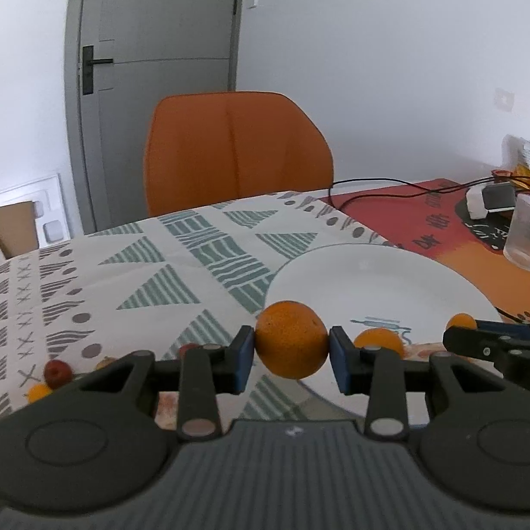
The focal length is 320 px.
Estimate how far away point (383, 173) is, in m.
0.971
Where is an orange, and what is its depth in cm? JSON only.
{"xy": [290, 340], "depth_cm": 13.9}
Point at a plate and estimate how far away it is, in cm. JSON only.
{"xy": [357, 287], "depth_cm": 30.2}
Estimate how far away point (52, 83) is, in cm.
94.8
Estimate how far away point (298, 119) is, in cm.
75.6
